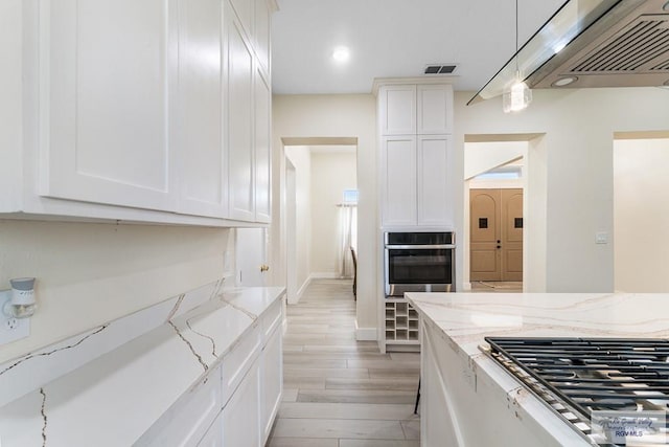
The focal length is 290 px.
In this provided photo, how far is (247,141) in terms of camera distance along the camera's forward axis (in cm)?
170

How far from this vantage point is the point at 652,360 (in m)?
0.80

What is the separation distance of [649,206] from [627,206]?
27 cm

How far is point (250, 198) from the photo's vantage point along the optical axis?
5.84ft

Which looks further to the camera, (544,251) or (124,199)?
(544,251)

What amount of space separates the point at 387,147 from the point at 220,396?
9.08ft

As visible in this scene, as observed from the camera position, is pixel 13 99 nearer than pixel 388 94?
Yes

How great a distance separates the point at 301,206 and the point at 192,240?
4493 millimetres

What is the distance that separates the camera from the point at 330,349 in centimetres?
320

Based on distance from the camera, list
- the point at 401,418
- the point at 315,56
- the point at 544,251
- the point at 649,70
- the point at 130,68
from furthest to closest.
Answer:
1. the point at 544,251
2. the point at 315,56
3. the point at 401,418
4. the point at 649,70
5. the point at 130,68

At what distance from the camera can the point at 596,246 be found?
10.9 feet

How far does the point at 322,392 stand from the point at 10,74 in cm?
254

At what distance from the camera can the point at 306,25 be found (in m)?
2.32

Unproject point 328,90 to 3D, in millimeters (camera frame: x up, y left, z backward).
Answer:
(1545, 67, -3385)

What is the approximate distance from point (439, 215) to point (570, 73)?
6.86ft

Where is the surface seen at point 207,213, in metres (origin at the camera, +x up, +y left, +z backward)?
(0.04, 0.52, -1.20)

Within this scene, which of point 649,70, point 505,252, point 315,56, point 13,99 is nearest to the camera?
point 13,99

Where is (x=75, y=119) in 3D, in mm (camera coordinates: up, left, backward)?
(217, 542, -609)

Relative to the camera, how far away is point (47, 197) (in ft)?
1.82

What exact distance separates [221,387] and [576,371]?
1099 mm

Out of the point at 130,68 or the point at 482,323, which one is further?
the point at 482,323

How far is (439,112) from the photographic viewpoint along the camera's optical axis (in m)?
3.16

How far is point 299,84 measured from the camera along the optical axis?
3242 millimetres
